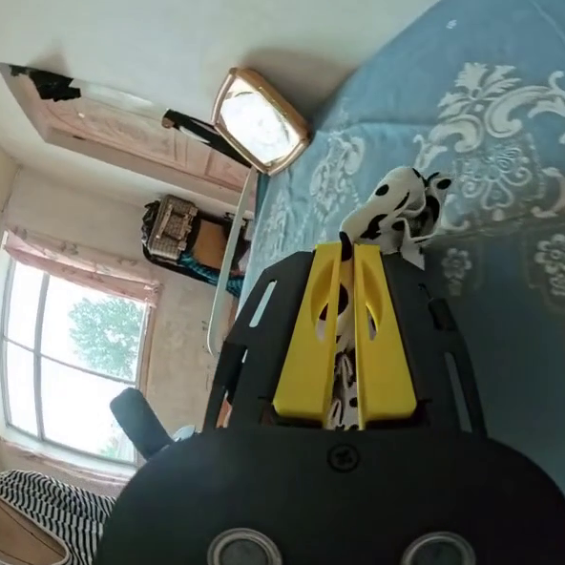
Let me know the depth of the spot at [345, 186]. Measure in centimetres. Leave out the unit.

58.1

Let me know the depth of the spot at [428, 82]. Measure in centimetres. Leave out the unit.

35.0

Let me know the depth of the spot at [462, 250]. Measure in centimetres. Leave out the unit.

27.2

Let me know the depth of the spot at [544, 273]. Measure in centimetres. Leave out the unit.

17.3

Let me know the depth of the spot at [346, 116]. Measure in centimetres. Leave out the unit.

63.9

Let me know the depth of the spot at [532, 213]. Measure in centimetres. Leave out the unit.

18.7

